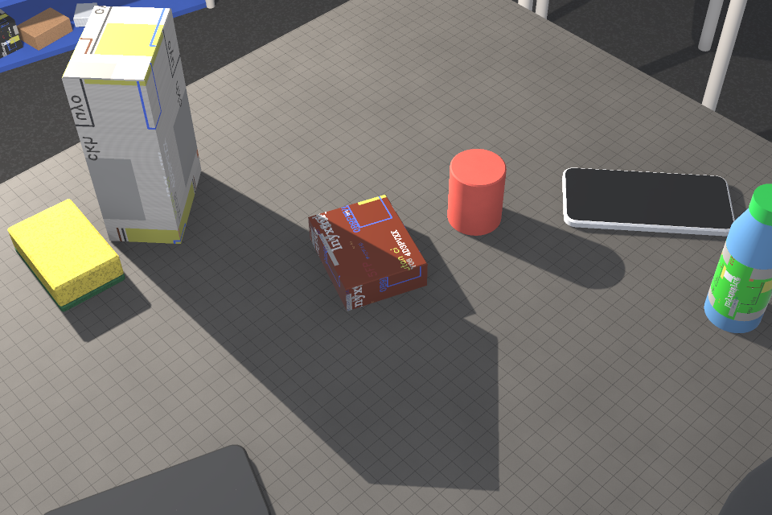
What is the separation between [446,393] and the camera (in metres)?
0.767

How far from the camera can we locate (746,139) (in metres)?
0.960

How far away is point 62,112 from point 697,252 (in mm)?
1693

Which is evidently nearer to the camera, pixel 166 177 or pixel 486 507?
pixel 486 507

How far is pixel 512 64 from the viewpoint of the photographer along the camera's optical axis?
1040 mm

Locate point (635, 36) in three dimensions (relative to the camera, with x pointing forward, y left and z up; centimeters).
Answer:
(239.6, -58.2, 51.4)

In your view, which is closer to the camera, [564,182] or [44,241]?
[44,241]

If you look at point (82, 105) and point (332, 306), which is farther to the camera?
point (332, 306)

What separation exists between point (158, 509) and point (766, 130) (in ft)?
5.930

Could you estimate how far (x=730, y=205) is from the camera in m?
0.889

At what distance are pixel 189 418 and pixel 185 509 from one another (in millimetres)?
80

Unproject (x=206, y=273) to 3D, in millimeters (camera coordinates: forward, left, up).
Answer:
(851, 149, -13)

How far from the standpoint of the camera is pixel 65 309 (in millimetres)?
821

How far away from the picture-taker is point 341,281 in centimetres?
80.8

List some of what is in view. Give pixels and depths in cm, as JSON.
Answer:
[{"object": "box", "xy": [135, 122], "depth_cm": 77.6}]

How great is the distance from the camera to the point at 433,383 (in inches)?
30.46

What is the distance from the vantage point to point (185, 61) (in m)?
2.342

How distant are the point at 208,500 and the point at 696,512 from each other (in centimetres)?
33.2
